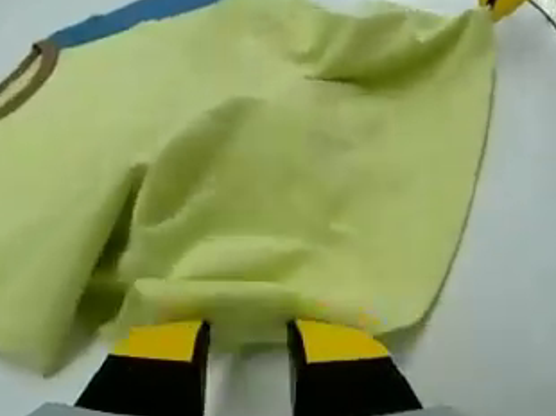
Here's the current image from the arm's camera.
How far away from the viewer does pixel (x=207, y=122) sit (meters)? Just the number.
0.163
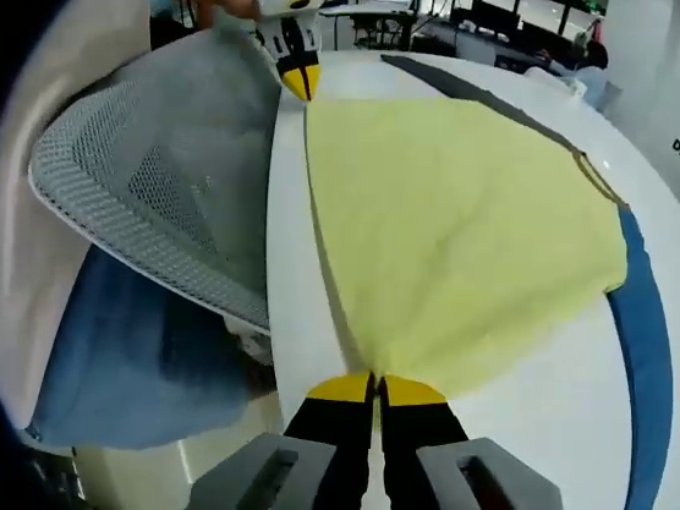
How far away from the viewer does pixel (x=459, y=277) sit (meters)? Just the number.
0.158
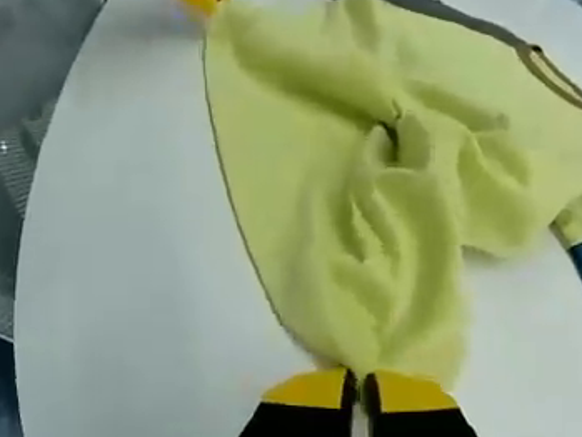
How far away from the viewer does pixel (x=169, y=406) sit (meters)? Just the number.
0.115
